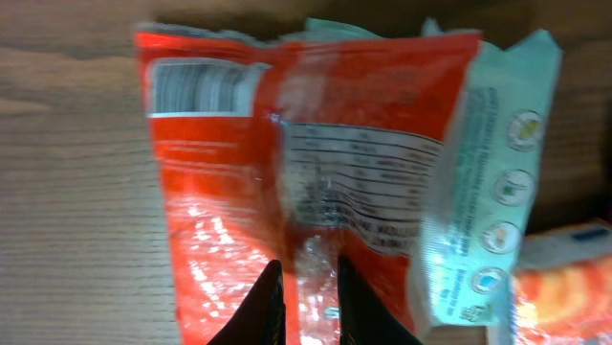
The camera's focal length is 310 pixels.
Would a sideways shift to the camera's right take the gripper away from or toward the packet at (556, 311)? toward
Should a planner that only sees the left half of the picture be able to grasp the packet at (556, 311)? no
